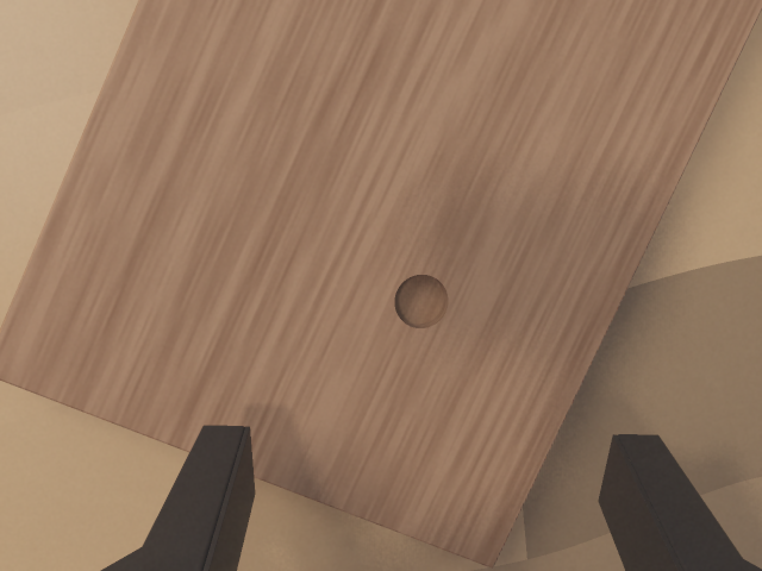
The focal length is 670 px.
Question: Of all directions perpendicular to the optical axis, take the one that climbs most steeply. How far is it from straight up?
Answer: 80°.

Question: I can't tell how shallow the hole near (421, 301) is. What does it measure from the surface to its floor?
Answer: 0.5 centimetres.

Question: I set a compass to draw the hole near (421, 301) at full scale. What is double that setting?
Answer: 1.1 centimetres.

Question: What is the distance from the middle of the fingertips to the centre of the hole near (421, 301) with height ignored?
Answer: 2.6 centimetres.

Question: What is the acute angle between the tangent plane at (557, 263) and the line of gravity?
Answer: 90°.

